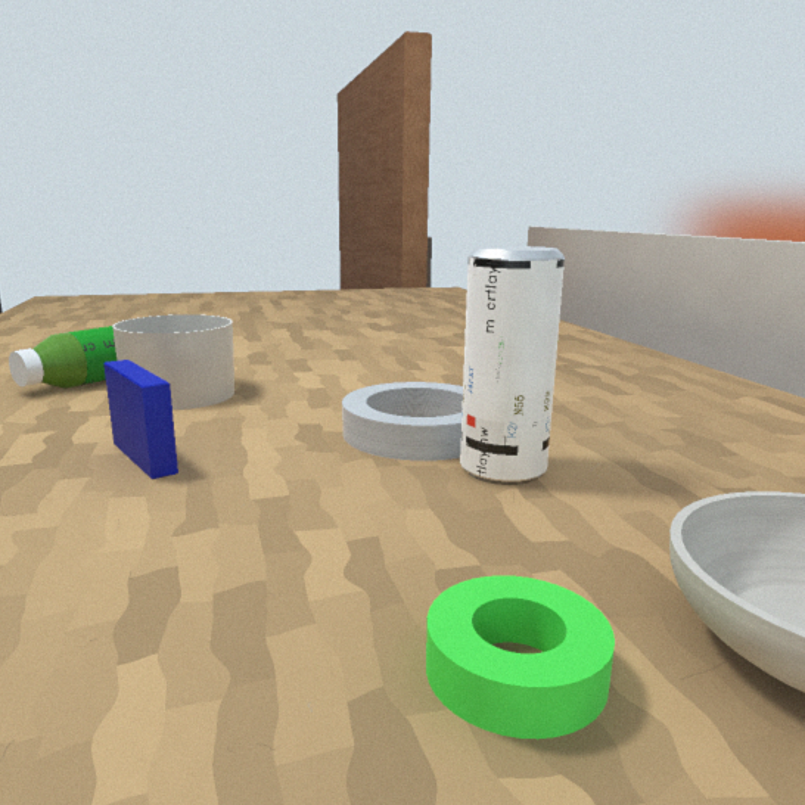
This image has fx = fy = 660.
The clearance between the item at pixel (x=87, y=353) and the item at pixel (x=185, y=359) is 0.030 m.
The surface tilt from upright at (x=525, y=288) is 0°.
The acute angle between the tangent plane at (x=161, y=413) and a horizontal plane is 90°.
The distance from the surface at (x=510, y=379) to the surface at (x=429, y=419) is 0.079 m.
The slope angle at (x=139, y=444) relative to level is 90°.
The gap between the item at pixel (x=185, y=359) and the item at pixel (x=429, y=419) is 0.122 m.
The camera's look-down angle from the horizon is 16°.
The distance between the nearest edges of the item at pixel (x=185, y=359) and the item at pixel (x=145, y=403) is 0.069 m.
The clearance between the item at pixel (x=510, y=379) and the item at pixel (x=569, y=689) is 0.130 m.
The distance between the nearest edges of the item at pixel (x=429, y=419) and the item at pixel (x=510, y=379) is 0.005 m.
